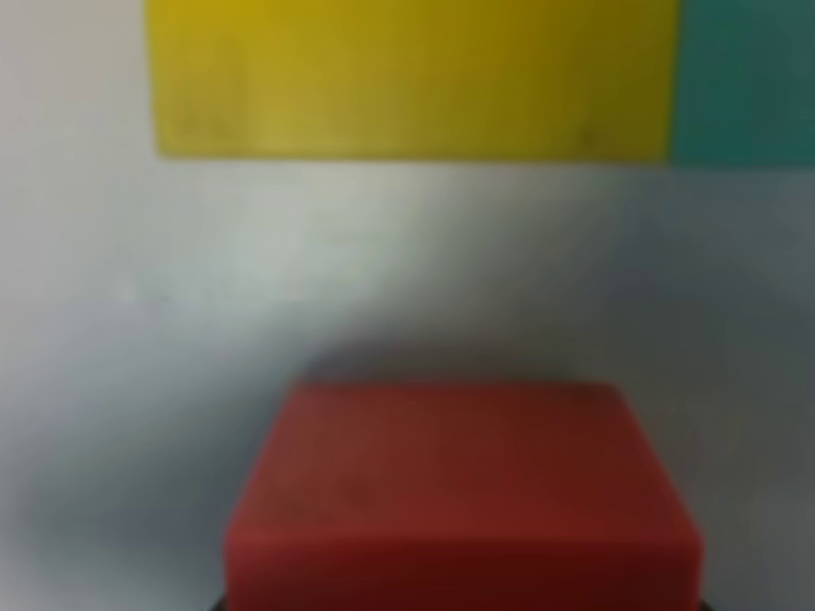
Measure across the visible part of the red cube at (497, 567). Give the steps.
Real span ≈ 4.4 cm
Opposite edges: (226, 567), (699, 567)
Span in pixels = 699 - 226 = 473 px
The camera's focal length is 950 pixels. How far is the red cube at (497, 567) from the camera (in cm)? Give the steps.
Distance = focal length · real span / span in pixels = 950 · 4.4 / 473 = 8.8 cm
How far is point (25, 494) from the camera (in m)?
0.130
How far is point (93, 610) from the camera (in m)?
0.135
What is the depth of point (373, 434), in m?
0.108
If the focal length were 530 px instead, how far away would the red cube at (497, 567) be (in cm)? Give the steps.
Distance = focal length · real span / span in pixels = 530 · 4.4 / 473 = 4.9 cm
